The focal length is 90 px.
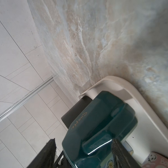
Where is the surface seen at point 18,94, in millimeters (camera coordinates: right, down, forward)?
(-443, 68, 626)

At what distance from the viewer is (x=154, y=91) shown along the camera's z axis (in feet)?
0.316

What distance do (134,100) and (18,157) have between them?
35.45 inches

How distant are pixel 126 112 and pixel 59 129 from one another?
29.25 inches

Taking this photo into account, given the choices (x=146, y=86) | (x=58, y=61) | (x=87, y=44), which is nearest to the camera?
(x=146, y=86)

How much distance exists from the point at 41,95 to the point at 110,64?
0.760 m

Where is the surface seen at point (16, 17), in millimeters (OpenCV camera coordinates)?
(-186, -172, 271)

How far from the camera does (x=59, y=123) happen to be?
0.755 m

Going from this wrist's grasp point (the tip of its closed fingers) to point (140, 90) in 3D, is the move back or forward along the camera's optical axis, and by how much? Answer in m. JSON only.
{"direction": "forward", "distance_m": 0.020}

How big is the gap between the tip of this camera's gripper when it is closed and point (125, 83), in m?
0.076

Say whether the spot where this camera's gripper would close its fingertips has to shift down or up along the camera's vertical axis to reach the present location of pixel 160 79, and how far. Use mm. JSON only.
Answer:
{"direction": "up", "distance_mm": 61}

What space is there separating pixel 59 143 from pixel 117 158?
0.791 meters

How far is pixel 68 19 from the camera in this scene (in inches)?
5.58

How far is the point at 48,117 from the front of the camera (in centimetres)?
74.9

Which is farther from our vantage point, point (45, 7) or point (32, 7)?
point (32, 7)

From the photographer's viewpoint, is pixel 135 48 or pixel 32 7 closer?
pixel 135 48

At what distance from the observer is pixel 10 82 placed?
0.471 meters

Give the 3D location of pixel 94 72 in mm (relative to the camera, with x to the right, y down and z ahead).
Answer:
(19, -18, 173)

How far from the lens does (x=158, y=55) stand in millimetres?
75

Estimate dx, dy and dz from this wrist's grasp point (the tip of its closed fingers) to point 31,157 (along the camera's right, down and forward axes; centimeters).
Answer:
(-39.2, 45.7, 57.7)

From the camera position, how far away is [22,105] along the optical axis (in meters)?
0.724

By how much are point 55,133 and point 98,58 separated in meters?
0.765

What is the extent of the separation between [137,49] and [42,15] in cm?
20.5

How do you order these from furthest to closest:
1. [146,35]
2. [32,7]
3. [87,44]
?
1. [32,7]
2. [87,44]
3. [146,35]

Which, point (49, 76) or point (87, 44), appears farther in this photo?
point (49, 76)

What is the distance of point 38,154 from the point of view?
0.227 ft

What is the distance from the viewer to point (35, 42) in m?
0.386
